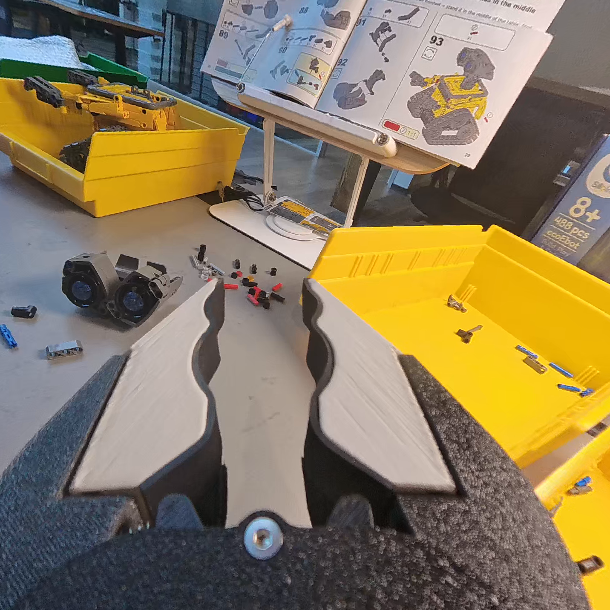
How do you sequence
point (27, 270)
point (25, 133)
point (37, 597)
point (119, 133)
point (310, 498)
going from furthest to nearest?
point (25, 133) > point (119, 133) > point (27, 270) > point (310, 498) > point (37, 597)

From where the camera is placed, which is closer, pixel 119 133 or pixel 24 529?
pixel 24 529

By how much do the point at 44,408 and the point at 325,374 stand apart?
210 mm

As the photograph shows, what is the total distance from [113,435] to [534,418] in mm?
381

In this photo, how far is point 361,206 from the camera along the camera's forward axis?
2.22m

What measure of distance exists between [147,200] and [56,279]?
19.8cm

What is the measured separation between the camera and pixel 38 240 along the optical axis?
33.5 cm

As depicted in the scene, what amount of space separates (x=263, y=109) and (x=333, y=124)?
10.6 centimetres

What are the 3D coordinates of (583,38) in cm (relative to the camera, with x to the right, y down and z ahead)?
(199.7, -194.0, 281.7)

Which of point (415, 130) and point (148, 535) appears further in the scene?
point (415, 130)

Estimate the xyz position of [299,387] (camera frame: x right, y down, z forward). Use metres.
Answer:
(-0.007, 0.069, 0.288)

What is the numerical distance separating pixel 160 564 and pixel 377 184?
3987 millimetres

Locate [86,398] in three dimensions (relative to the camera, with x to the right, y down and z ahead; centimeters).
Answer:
(-5.1, 2.2, 7.4)

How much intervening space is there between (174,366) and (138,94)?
51.1 cm

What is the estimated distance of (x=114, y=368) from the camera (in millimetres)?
83

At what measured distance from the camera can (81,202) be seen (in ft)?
1.31

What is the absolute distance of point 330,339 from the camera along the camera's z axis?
10.1cm

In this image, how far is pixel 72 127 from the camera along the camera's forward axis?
0.49m

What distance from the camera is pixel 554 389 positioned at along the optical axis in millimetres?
392

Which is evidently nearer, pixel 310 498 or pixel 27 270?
pixel 310 498

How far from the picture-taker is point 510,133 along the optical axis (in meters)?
1.73

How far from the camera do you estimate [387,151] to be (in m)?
0.39

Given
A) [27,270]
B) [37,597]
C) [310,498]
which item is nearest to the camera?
[37,597]
